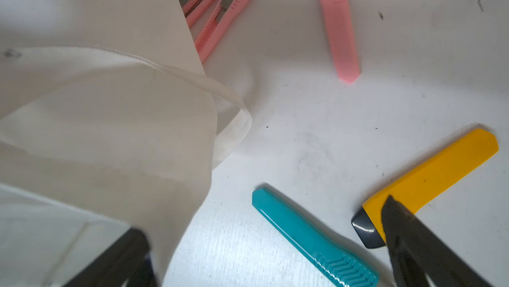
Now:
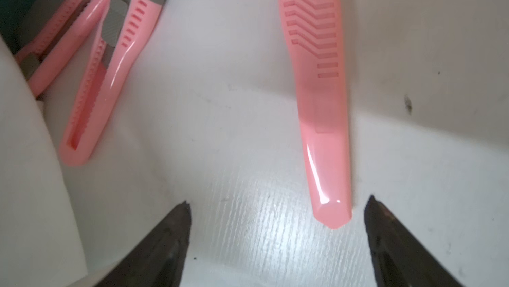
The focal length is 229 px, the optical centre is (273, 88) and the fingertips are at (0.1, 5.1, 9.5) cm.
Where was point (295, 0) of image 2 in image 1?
out of view
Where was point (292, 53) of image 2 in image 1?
out of view
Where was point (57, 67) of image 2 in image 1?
[193, 20]
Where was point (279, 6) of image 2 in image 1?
out of view
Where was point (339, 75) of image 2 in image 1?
[344, 2]
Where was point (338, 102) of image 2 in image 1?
[345, 13]
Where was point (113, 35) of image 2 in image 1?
[228, 3]
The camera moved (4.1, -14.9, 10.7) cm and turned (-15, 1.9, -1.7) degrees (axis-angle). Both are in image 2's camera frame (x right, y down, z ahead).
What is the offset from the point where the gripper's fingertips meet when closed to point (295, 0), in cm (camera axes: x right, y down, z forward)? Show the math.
In image 1: out of view, so can't triangulate
Estimated depth ≈ 12.6 cm
Right of the camera ≈ 1.2 cm
Down from the camera ≈ -4.5 cm
From the fingertips = (right, down, depth) − fingertips = (1.2, -4.5, 12.6) − (0.1, 5.1, 9.5) = (1.1, -9.6, 3.1) cm
Between the fingers? no
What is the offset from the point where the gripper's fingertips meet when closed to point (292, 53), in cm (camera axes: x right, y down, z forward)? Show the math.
In image 1: out of view, so can't triangulate
Estimated depth ≈ 12.8 cm
Right of the camera ≈ 1.0 cm
Down from the camera ≈ -1.8 cm
From the fingertips = (right, down, depth) − fingertips = (1.0, -1.8, 12.8) − (0.1, 5.1, 9.5) = (0.9, -6.9, 3.3) cm
Between the fingers? no
